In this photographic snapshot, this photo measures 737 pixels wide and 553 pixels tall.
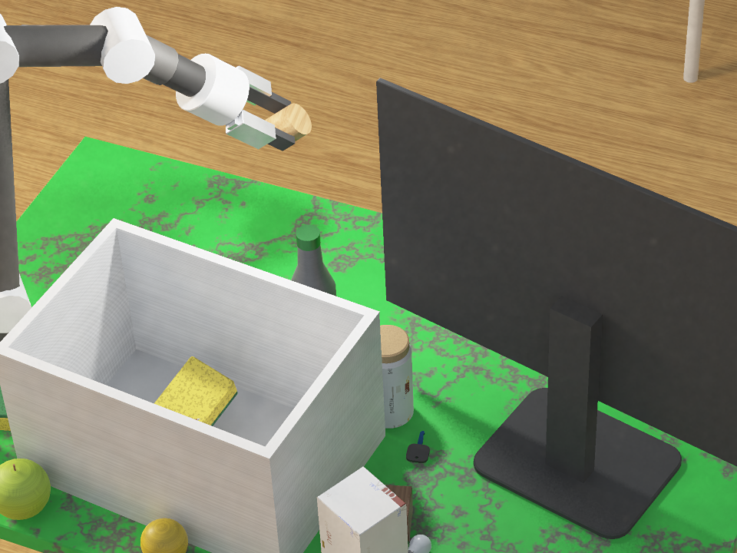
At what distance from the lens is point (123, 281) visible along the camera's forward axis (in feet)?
8.81

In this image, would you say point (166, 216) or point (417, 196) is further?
point (166, 216)

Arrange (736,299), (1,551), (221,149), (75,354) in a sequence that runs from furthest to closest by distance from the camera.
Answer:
(221,149), (1,551), (75,354), (736,299)

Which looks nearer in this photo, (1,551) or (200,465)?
(200,465)

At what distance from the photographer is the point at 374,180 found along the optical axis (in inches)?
154.79

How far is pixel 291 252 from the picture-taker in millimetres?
2905

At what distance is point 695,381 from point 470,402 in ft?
1.31

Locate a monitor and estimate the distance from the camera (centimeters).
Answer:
(564, 304), 241.0 centimeters

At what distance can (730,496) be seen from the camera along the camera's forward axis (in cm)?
255.7

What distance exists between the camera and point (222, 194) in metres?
3.00

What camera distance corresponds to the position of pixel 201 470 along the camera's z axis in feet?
7.94

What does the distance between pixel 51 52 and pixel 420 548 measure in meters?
0.73

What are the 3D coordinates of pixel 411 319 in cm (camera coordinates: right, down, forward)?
(5.7, 5.8, 279.9)

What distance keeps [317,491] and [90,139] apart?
0.83 m

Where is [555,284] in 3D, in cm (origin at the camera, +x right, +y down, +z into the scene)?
(21.6, 0.9, 241.8)

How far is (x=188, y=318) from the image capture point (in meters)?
2.67

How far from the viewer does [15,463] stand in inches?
100.38

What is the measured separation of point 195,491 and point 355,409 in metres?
0.22
